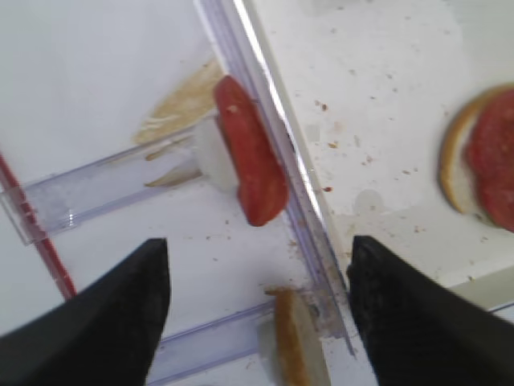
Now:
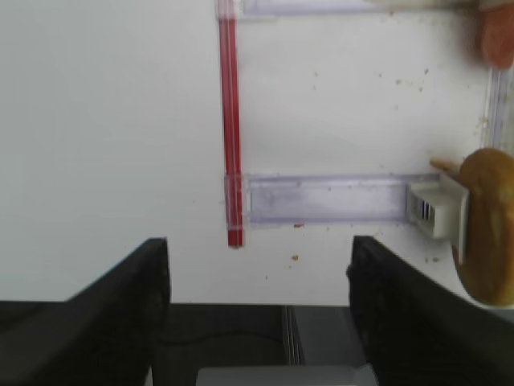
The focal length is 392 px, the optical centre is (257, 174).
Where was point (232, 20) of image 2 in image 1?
[45, 239]
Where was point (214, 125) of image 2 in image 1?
hidden
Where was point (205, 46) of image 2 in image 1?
[31, 265]
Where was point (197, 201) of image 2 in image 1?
out of view
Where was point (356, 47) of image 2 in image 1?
[159, 223]
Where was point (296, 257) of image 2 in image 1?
out of view
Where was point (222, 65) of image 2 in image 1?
[53, 275]
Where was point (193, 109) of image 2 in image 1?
hidden
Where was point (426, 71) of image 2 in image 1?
[227, 222]
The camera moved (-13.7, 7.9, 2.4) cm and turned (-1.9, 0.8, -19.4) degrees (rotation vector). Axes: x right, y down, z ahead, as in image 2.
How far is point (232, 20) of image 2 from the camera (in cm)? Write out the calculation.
Same point in image 1: (45, 239)
Lens distortion: small
With the camera's turn undone = (45, 239) rotated by (1.9, -0.8, 19.4) degrees = (31, 151)
Parallax in x = 31 - 232 = -201 px
Pixels from centre = 31 - 257 = -226 px
Depth = (focal length * move right - pixels from centre * move ahead) / parallax = (392 * (-13.7) - (-226) * 2.4) / (-201) = (-5370.4 - (-542.4)) / (-201) = -4828 / (-201) = 24.0 cm
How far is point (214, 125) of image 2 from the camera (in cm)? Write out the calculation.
Same point in image 1: hidden, so can't triangulate
Depth ≈ 26.1 cm
